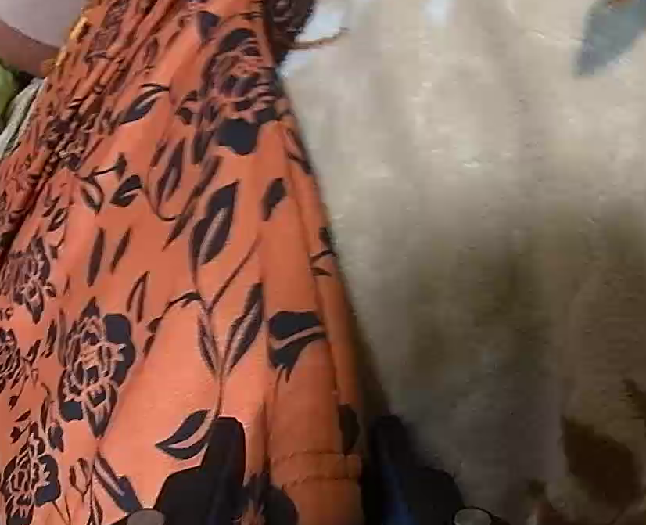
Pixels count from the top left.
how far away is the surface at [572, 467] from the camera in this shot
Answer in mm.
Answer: It's about 86 millimeters away.
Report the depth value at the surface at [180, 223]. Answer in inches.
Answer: About 7.3 inches.
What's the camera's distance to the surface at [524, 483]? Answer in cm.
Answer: It's about 9.2 centimeters away.
